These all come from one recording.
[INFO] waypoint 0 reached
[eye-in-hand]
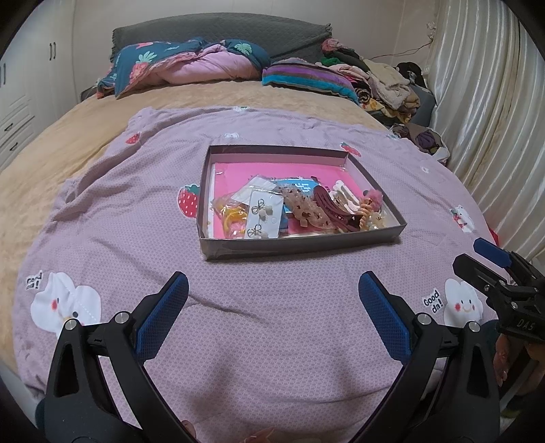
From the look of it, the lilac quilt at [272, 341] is nineteen centimetres from the camera.
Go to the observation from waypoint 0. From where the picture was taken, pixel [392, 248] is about thirty centimetres away.
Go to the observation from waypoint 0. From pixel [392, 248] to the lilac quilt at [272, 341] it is twenty-three centimetres.
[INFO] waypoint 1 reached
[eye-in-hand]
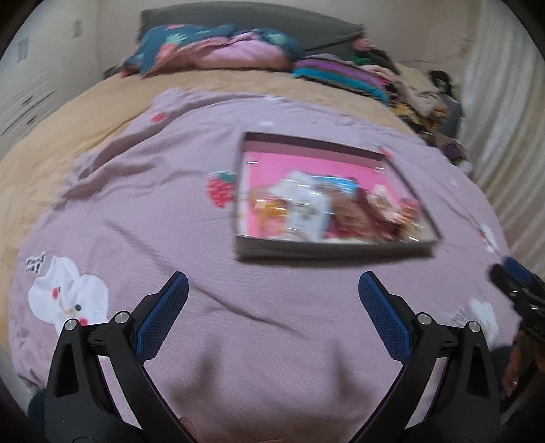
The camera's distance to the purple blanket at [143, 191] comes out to twenty-six centimetres.
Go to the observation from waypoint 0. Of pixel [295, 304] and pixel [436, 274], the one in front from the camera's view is pixel [295, 304].
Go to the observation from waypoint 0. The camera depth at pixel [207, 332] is eighteen centimetres.
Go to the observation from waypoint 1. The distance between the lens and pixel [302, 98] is sixty-nine centimetres.
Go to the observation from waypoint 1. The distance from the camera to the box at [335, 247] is twenty-one centimetres.
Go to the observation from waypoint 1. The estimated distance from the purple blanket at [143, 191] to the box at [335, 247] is twenty-seven centimetres.
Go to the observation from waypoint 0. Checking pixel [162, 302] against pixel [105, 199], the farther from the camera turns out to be pixel [105, 199].
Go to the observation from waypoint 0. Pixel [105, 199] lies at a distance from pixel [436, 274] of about fifty-eight centimetres.
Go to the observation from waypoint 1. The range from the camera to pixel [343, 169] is thirty-eight centimetres.
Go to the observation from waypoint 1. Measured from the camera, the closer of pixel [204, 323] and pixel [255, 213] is pixel [204, 323].
